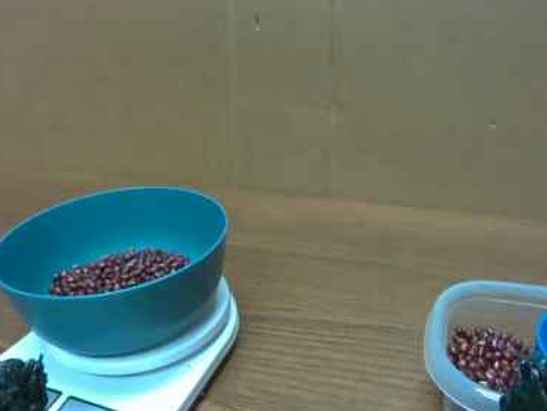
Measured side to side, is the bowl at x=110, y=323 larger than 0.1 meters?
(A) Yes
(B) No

A

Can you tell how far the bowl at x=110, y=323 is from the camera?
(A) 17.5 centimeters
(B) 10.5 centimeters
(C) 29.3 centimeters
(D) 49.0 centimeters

C

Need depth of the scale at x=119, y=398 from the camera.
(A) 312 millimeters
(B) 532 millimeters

A

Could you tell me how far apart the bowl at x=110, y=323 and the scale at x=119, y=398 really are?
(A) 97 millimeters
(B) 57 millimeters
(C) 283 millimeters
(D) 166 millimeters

B

